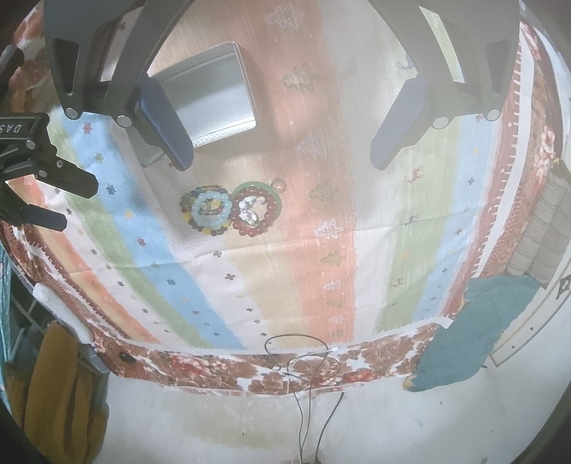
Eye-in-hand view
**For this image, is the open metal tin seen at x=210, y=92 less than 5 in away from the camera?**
no

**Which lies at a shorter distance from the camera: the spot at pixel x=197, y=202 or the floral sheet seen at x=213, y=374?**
the spot at pixel x=197, y=202

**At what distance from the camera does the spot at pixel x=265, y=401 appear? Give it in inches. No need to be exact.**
29 in

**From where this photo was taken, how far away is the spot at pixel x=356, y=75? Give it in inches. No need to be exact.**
8 in

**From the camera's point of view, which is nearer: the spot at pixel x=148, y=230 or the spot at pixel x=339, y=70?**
the spot at pixel x=339, y=70

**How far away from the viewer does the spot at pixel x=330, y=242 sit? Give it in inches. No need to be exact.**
14 in

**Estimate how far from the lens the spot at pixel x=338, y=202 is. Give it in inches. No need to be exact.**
12 in

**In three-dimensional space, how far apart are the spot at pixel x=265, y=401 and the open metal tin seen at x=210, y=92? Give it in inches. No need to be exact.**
42 in

